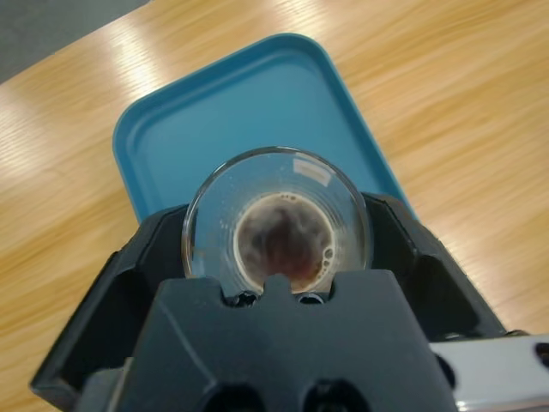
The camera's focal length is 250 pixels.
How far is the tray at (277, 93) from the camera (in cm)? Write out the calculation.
Real size ≈ 18.6 cm
Opposite edges: (114, 131), (363, 121)
Apparent size = √((363 − 114)² + (131 − 121)²) = 249 px
Distance = focal length × real size / apparent size = 250 × 18.6 / 249 = 18.7 cm
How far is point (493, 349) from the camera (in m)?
0.05
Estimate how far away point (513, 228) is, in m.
0.17
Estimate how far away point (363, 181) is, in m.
0.18
